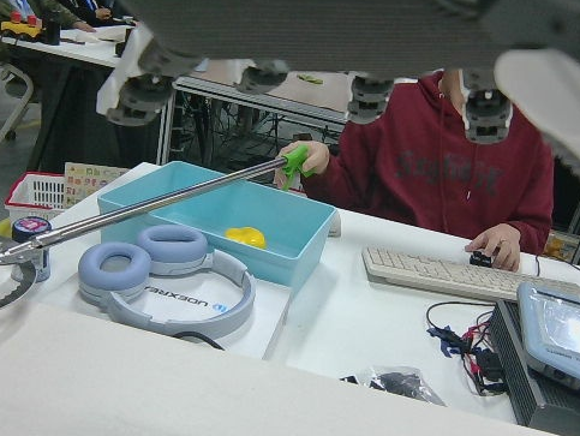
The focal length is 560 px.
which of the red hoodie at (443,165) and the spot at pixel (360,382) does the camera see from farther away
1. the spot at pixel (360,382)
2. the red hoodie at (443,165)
2
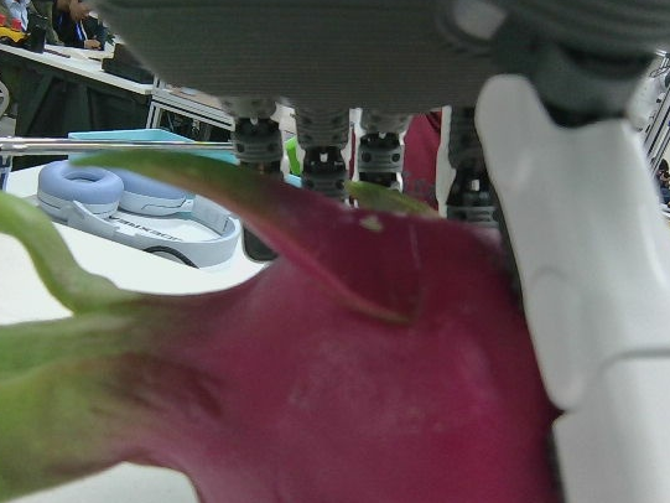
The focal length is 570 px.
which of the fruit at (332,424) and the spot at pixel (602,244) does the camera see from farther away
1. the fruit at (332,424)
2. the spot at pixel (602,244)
1
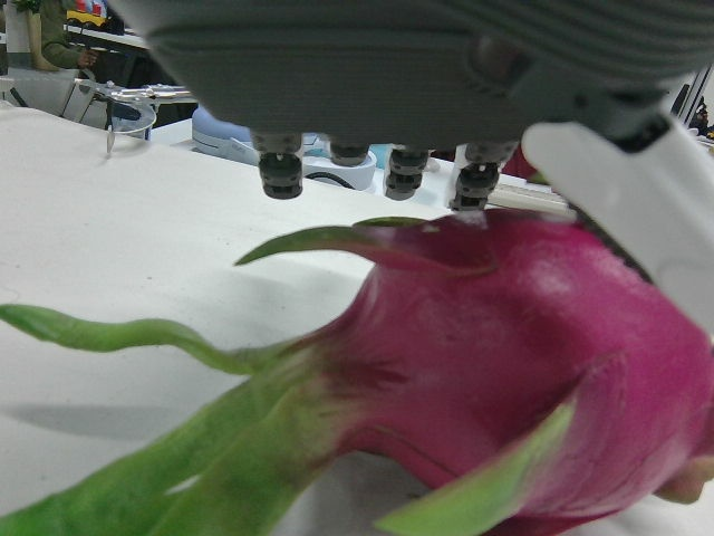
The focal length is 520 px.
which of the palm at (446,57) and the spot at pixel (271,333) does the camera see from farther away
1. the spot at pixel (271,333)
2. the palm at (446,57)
1
